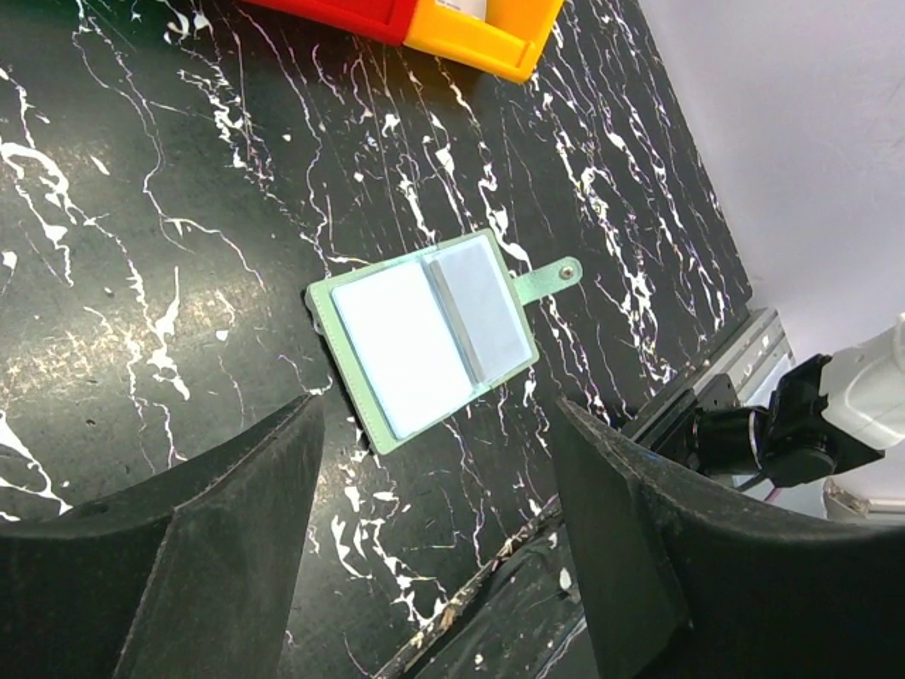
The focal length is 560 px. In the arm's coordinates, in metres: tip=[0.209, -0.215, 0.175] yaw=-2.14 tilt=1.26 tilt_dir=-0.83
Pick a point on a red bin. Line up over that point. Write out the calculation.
Red bin: at (390, 31)
Going straight down, the gripper lands at: (230, 455)
Error right in the image: about 0.053 m
Error up in the image: about 0.262 m
Image right, in the arm's axes = (cos(yaw), sin(yaw)) = (cos(-2.14), sin(-2.14)) = (-0.539, -0.842)
Image up, in the arm's axes = (-sin(yaw), cos(yaw)) = (0.842, -0.539)
Move = error right * image right + error up * image up = 0.053 * (-0.539, -0.842) + 0.262 * (0.842, -0.539) = (0.192, -0.186) m
Goal = tip + move = (0.209, -0.215) + (0.192, -0.186) = (0.401, -0.401) m
Distance to move = sqrt(0.192^2 + (-0.186)^2) = 0.267 m
Lined up before moving (within 0.02 m)? 0.267 >= 0.02, so no
